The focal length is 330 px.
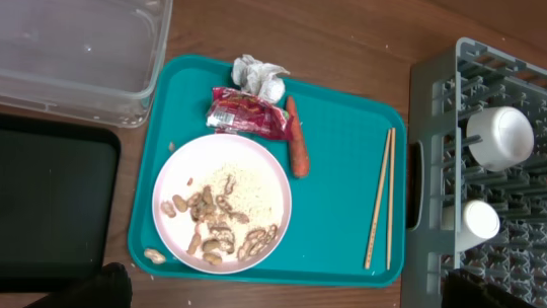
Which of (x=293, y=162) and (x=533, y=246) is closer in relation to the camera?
(x=293, y=162)

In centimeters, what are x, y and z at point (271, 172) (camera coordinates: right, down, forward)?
(-0.2, 2.8, 47.9)

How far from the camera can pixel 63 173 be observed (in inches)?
16.19

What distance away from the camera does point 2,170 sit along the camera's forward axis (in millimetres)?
393

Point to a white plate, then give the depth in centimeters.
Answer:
(190, 164), 44.9 centimeters

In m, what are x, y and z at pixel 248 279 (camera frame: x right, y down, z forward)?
(-0.033, 0.170, 0.442)

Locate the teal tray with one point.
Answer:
(337, 246)

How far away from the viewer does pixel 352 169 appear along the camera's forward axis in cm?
53.8

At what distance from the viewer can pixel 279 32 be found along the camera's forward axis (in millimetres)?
553

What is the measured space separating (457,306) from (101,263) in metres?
0.421

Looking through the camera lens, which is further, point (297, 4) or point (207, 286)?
point (297, 4)

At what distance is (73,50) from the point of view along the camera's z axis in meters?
0.445

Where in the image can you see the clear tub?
(64, 43)

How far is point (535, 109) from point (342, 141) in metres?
0.460

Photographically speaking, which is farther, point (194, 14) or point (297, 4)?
point (297, 4)

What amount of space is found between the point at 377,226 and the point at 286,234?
6.30 inches

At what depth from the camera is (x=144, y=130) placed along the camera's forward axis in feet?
1.483

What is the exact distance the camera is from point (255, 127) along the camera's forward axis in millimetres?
489

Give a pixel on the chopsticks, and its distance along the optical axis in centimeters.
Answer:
[380,201], 54.1 centimeters

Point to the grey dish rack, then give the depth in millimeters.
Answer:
(530, 265), 600 millimeters

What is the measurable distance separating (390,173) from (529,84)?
0.350m

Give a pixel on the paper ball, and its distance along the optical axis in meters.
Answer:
(257, 77), 0.456 meters

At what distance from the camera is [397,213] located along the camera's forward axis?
21.27 inches
